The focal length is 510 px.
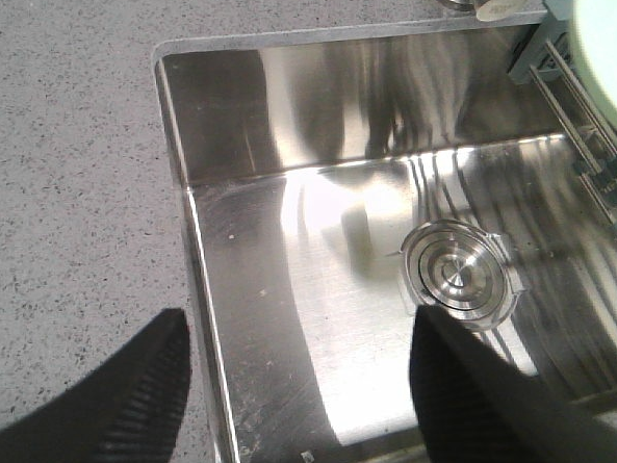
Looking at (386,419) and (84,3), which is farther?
(386,419)

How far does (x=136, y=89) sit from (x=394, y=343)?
1.150ft

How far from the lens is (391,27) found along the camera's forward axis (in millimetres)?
463

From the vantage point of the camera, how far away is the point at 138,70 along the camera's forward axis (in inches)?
15.31

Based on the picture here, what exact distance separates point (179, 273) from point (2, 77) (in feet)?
0.671

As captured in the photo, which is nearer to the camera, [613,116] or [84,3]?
[613,116]

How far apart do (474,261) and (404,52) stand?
255 mm

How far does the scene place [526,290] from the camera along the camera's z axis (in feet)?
1.943

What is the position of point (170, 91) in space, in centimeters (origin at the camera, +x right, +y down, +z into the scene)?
(-12.2, -12.4, 44.8)

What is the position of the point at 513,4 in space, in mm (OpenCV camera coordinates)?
(172, -191, 430)

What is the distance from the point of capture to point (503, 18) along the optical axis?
448mm

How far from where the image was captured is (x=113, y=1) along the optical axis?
0.422m

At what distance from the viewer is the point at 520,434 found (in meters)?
0.070

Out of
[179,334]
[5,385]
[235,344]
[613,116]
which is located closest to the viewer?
[179,334]

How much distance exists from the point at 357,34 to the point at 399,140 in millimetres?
187

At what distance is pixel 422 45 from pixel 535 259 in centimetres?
29.1

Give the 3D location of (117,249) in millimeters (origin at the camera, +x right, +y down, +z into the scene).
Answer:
(-118, 11, 316)

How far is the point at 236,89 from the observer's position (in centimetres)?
47.1

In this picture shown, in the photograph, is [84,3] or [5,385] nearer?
[5,385]

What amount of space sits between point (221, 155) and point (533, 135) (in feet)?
1.371

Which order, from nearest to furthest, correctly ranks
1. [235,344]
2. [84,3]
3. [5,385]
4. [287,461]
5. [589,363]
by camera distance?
[5,385]
[84,3]
[287,461]
[235,344]
[589,363]

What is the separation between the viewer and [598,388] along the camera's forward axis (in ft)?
1.795

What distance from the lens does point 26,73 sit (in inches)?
14.64
